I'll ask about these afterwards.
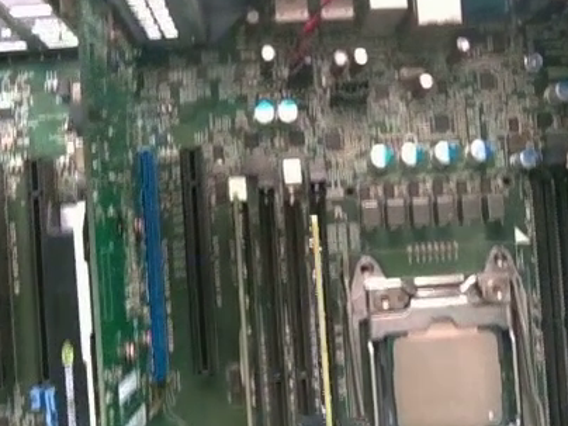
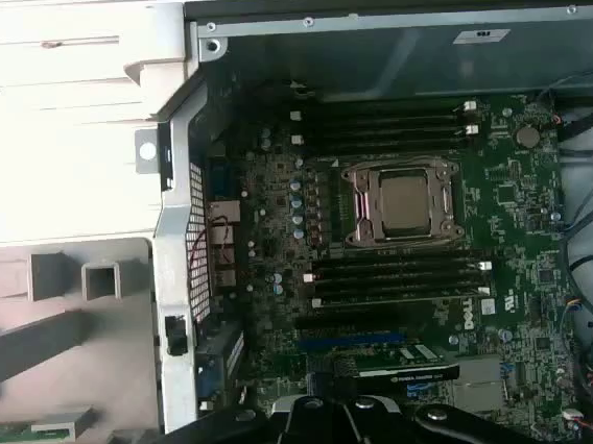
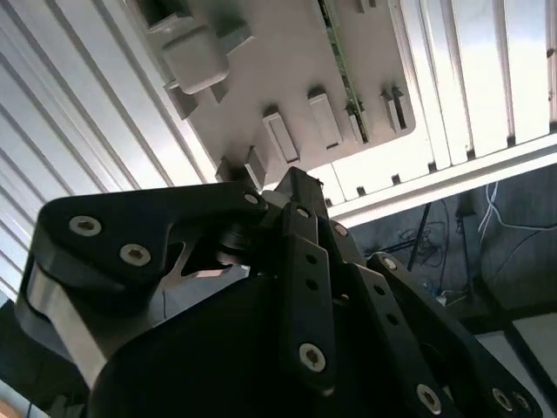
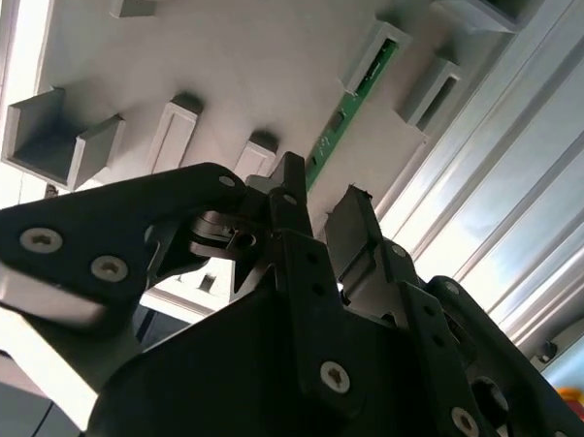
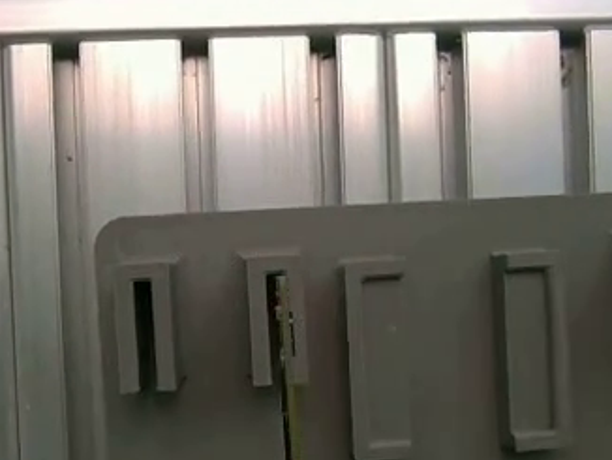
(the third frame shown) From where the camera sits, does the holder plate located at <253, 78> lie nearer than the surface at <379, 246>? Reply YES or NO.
YES.
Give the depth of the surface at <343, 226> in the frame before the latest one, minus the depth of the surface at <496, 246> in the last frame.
-0.085 m.
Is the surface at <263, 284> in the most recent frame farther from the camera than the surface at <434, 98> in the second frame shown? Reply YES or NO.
NO.
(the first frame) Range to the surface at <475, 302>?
0.225 m.
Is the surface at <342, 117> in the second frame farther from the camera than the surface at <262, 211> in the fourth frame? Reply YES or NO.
YES.
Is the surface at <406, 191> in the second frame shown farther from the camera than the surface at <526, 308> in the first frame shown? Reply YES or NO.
YES.
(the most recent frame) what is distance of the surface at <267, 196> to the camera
0.232 m.
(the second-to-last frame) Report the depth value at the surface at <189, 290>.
0.292 m.
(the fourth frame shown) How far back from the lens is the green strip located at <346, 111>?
0.198 m.
